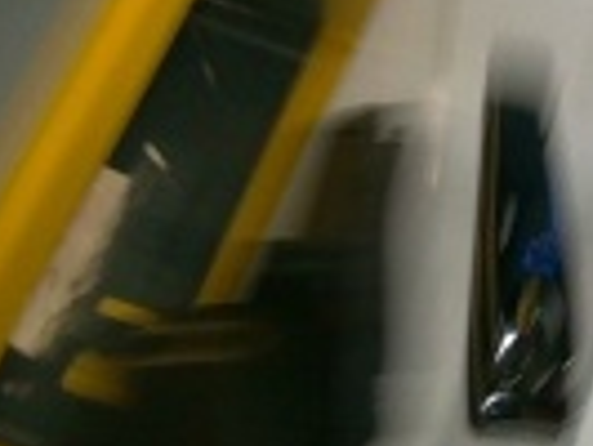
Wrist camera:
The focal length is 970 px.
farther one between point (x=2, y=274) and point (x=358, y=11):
point (x=358, y=11)
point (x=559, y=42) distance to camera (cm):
24.4
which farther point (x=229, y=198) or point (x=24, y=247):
point (x=229, y=198)
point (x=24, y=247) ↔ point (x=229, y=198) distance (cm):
10.1
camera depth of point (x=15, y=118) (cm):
11.6
